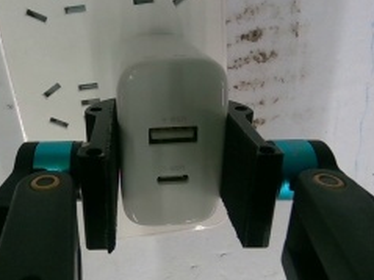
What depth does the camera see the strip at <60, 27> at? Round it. 5 in
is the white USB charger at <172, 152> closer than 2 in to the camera no
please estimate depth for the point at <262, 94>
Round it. 7 in
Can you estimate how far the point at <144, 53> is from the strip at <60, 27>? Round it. 2 in
